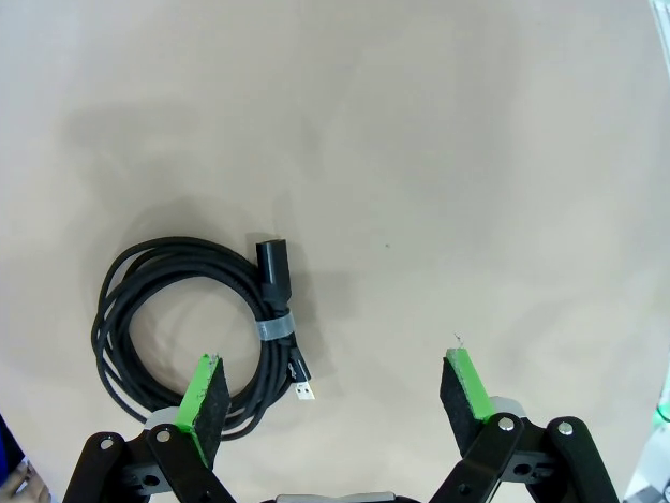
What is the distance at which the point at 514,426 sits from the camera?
0.302ft

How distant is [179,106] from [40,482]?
57.0 centimetres

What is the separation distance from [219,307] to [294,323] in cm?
4.6

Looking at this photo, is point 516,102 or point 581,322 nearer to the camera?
point 516,102

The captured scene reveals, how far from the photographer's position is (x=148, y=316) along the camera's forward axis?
217 millimetres

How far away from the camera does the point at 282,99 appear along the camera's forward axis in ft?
0.63

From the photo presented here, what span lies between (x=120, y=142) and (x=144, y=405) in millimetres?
162

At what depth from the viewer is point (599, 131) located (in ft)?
0.65

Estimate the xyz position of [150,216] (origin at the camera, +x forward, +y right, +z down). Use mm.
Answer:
(203, -104, -20)

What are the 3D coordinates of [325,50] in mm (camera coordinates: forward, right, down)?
(186, -5, -105)

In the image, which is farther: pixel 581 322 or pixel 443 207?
pixel 581 322

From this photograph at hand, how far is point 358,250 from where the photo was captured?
212 mm

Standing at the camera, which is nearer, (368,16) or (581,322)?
(368,16)

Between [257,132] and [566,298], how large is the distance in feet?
0.71

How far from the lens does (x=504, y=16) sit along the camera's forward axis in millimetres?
182

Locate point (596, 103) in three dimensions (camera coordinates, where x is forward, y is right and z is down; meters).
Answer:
(0.194, 0.165, -0.095)

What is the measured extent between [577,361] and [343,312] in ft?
0.58

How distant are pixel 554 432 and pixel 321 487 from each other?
0.724 feet

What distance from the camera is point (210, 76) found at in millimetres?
187

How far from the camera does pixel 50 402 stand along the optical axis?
0.23 meters

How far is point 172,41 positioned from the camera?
0.18 m
